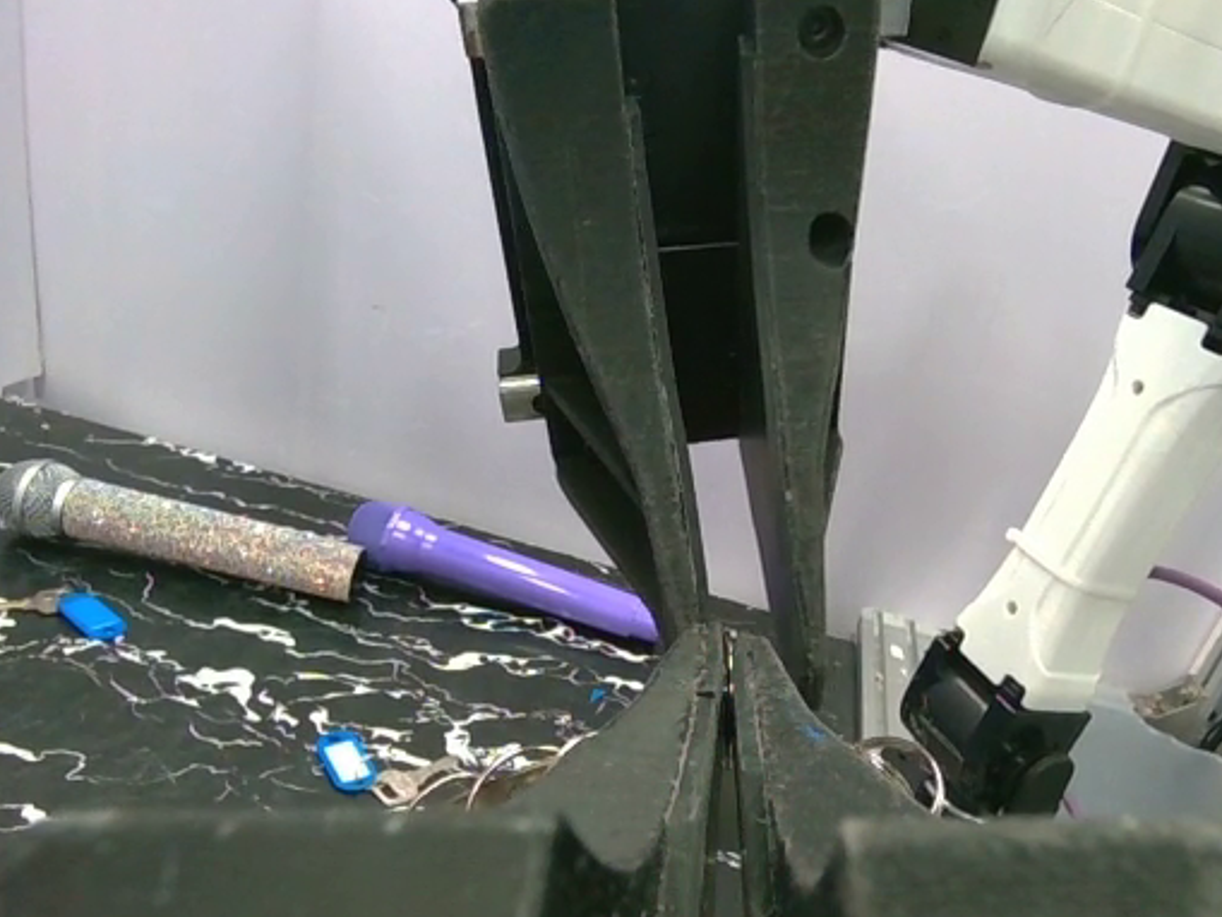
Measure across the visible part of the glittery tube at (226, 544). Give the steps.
Real size ≈ 18.6 cm
Opposite edges: (61, 505), (351, 574)
Size in pixels = sqrt((351 - 61)^2 + (574 - 505)^2) = 298 px
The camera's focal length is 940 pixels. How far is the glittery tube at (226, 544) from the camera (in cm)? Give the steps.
Depth = focal length * real size / size in pixels = 940 * 18.6 / 298 = 58.7 cm
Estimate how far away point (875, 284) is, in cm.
69.2
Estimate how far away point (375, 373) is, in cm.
75.5
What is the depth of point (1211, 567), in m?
0.763
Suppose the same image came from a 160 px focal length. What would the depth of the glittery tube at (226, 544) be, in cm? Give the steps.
Depth = focal length * real size / size in pixels = 160 * 18.6 / 298 = 10.0 cm
